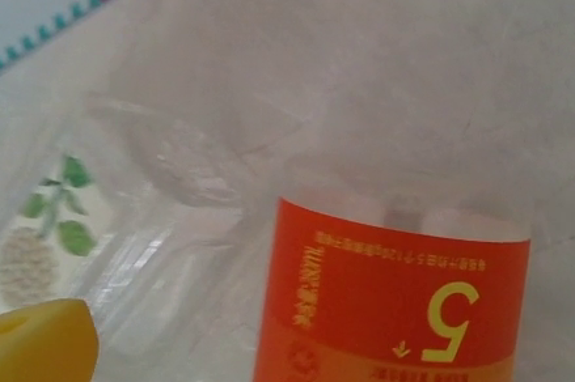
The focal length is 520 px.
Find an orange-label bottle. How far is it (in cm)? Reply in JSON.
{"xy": [385, 339], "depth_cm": 9.3}
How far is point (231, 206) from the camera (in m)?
0.184
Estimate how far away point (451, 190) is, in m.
0.153
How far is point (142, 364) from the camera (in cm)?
18.9
